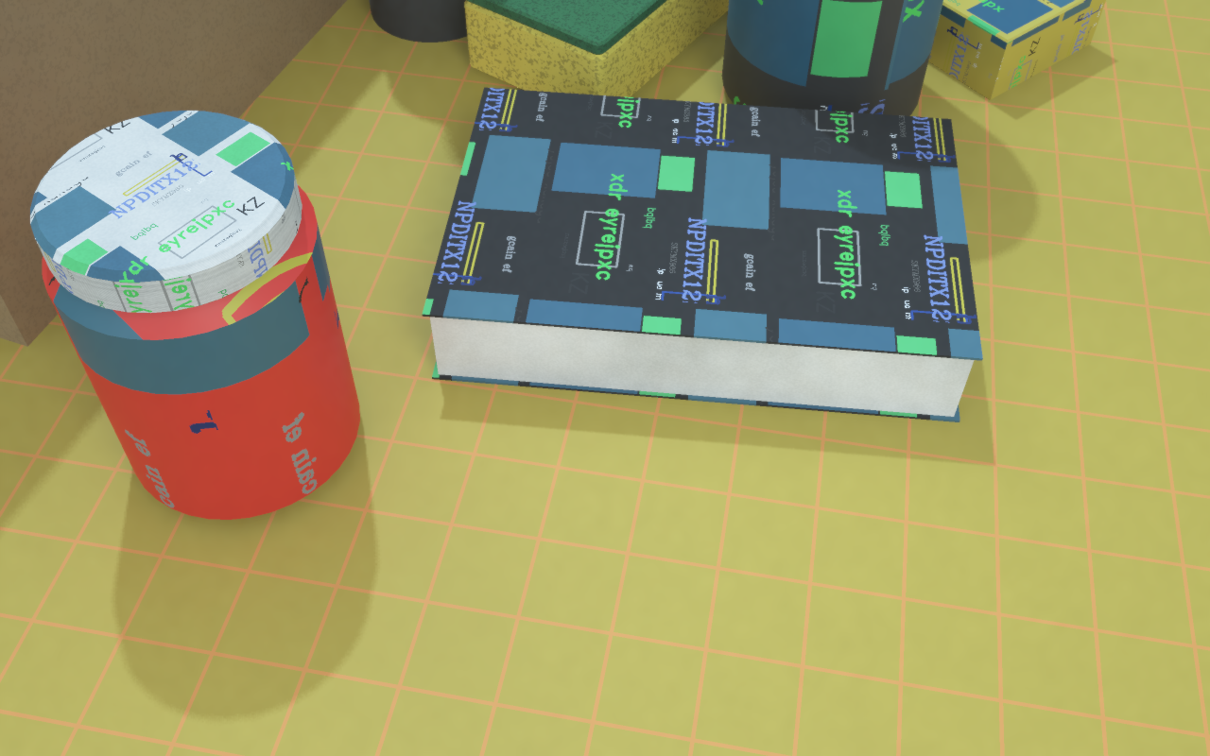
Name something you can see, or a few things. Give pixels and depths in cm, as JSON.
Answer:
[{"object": "jar", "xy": [200, 309], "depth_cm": 31.6}]

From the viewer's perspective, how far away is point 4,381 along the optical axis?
421 mm

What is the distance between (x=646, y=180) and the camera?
441mm

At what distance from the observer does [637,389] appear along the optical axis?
0.42 metres

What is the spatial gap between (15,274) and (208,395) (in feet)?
0.43

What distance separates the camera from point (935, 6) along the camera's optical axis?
46.9 centimetres

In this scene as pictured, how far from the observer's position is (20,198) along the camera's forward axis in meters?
0.41

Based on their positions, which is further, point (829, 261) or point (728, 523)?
point (829, 261)

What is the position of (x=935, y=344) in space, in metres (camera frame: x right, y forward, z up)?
(0.106, 0.391, 0.011)

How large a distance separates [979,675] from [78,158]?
0.29m

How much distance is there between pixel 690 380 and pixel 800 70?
0.475 ft

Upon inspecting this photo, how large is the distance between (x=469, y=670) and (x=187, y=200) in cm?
15.1

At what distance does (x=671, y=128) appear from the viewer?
46.1 cm

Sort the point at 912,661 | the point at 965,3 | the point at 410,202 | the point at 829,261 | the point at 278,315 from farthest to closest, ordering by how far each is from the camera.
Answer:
the point at 965,3, the point at 410,202, the point at 829,261, the point at 912,661, the point at 278,315

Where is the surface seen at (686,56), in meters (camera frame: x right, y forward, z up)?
(0.037, 0.547, 0.144)

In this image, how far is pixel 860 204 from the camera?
1.424ft

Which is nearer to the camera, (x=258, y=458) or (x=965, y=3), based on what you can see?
(x=258, y=458)

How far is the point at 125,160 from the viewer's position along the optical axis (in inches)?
12.98
